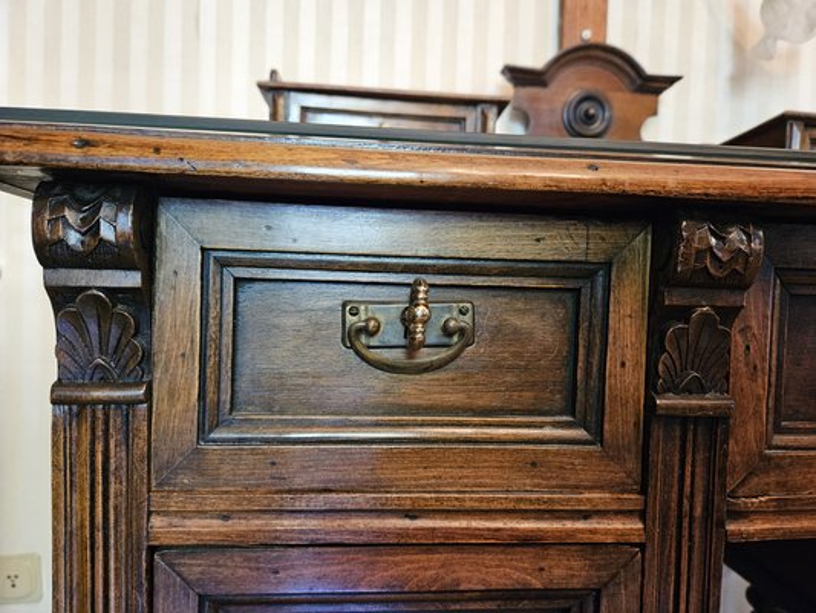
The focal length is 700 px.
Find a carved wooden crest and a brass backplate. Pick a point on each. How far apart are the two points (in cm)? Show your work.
Carved wooden crest: at (89, 226), depth: about 46.2 cm
Brass backplate: at (397, 327), depth: about 52.0 cm
Difference across the image: about 21.4 cm
Depth difference = 52.0 - 46.2 = 5.8 cm
Distance = sqrt(difference across the image^2 + depth difference^2) = sqrt(21.4^2 + 5.8^2) = 22.2 cm
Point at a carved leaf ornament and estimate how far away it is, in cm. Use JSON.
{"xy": [695, 357], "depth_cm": 52.3}
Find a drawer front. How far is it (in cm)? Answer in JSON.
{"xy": [372, 417], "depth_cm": 52.0}
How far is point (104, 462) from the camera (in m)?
0.488
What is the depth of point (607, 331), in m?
0.534
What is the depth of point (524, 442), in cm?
52.9
